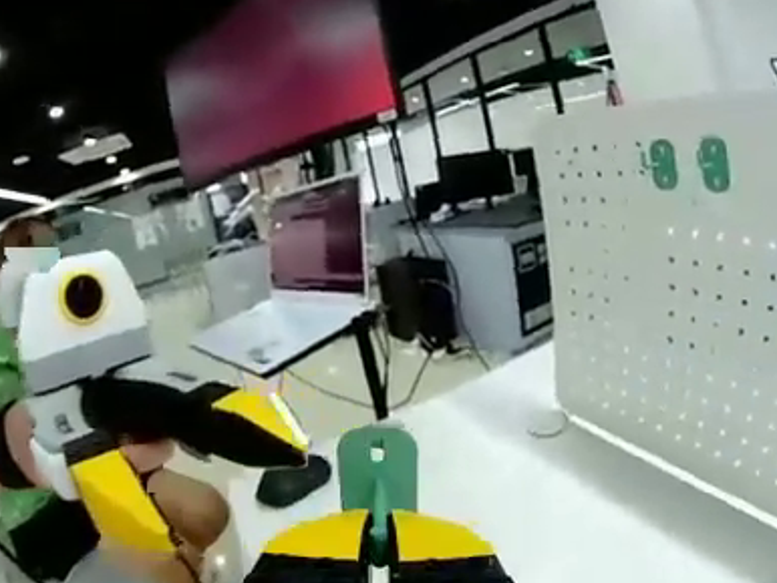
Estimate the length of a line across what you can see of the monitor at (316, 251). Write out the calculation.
Actual size ≈ 21.5 cm
Edge pixels: (314, 185), (318, 289)
Size in the image = √((318 − 314)² + (289 − 185)²) = 104 px
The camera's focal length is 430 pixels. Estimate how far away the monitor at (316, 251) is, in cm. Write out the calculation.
Depth = focal length × actual size / size in the image = 430 × 21.5 / 104 = 88.9 cm
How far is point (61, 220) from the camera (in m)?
4.483
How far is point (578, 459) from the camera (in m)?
0.434
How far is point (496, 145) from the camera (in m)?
4.270
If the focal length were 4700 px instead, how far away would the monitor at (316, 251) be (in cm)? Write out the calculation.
Depth = focal length × actual size / size in the image = 4700 × 21.5 / 104 = 971.6 cm
